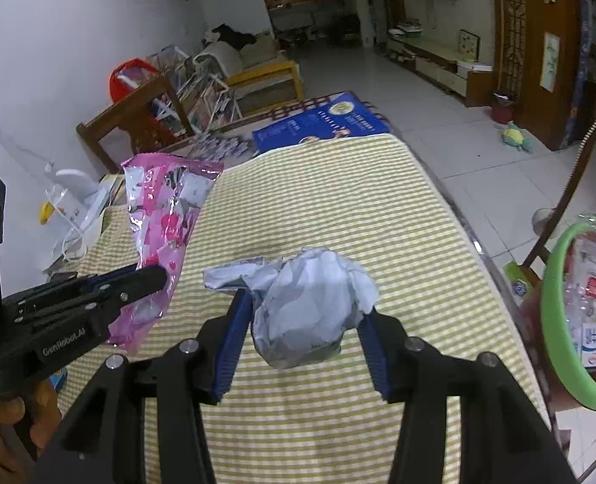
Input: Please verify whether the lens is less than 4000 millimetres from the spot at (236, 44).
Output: yep
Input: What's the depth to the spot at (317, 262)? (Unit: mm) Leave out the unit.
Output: 114
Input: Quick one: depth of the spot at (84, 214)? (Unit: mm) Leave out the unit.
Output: 462
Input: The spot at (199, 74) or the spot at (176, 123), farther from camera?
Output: spot at (199, 74)
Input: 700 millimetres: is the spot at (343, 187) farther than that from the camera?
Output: nope
